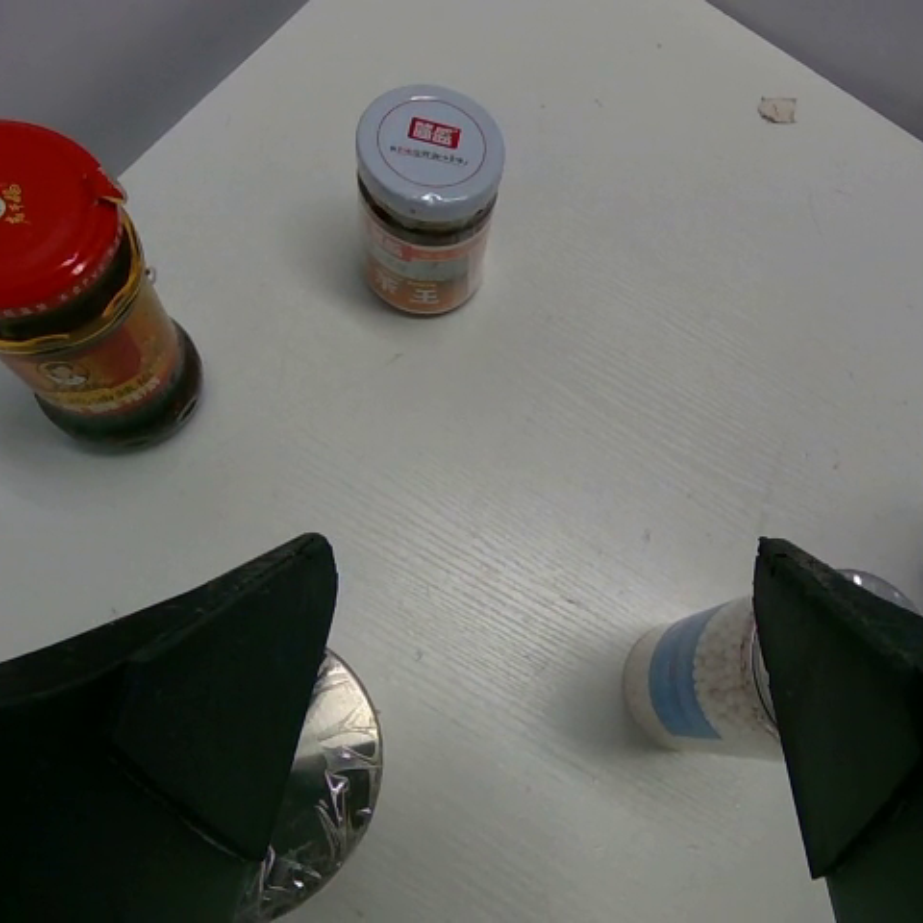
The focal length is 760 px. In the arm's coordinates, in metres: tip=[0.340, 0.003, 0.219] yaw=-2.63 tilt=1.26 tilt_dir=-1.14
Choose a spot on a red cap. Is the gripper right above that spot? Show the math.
Red cap: at (41, 197)
Where the gripper would land: (434, 666)
Error right in the picture ≈ -0.139 m
Error up in the picture ≈ 0.117 m
Picture right, in the arm's axes = (cos(yaw), sin(yaw)) = (cos(-2.63), sin(-2.63)) = (-0.872, -0.490)
Picture up, in the arm's axes = (-sin(yaw), cos(yaw)) = (0.490, -0.872)
Move = error right × picture right + error up × picture up = -0.139 × (-0.872, -0.490) + 0.117 × (0.490, -0.872) = (0.179, -0.034) m
New position = tip + move = (0.340, 0.003) + (0.179, -0.034) = (0.519, -0.031) m
Length of the move = √(0.179² + (-0.034)²) = 0.182 m
Lined up (within 0.02 m)? 0.182 ≥ 0.02, so no
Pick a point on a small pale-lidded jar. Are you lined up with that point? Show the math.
Small pale-lidded jar: at (431, 149)
Where the gripper would land: (434, 666)
Error right in the picture ≈ -0.026 m
Error up in the picture ≈ 0.196 m
Picture right, in the arm's axes = (cos(yaw), sin(yaw)) = (cos(-2.63), sin(-2.63)) = (-0.872, -0.490)
Picture up, in the arm's axes = (-sin(yaw), cos(yaw)) = (0.490, -0.872)
Move = error right × picture right + error up × picture up = -0.026 × (-0.872, -0.490) + 0.196 × (0.490, -0.872) = (0.119, -0.158) m
New position = tip + move = (0.340, 0.003) + (0.119, -0.158) = (0.459, -0.155) m
Length of the move = √(0.119² + (-0.158)²) = 0.198 m
Lined up (within 0.02 m)? 0.198 ≥ 0.02, so no
